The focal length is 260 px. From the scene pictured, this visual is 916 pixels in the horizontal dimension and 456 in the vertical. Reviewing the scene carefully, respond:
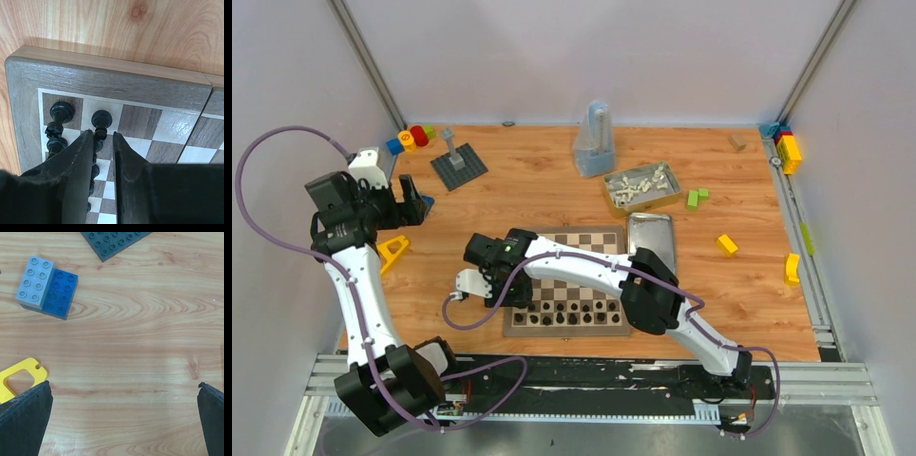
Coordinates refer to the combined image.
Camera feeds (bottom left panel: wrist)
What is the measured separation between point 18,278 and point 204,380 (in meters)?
0.314

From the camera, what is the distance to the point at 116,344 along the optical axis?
1.241ft

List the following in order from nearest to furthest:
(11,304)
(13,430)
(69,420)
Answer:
(13,430) → (69,420) → (11,304)

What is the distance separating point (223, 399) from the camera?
0.110 m

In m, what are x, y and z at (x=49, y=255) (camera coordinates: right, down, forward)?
(-0.093, -0.132, 0.396)

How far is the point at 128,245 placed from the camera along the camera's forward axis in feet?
1.320

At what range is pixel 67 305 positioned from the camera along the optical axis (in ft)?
1.191

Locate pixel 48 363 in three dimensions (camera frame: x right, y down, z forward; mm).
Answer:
(-90, 28, 366)

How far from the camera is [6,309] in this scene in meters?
0.376

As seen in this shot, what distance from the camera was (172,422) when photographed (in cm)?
36.3

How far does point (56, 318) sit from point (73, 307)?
2.9 cm

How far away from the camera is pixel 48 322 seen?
377 mm

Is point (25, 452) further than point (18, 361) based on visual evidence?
No

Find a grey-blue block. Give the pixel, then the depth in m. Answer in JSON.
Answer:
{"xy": [45, 288], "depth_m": 0.347}

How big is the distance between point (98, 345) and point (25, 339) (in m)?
0.103

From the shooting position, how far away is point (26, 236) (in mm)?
398

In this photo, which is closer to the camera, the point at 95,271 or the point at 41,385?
the point at 41,385

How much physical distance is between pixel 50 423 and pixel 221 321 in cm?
29.9
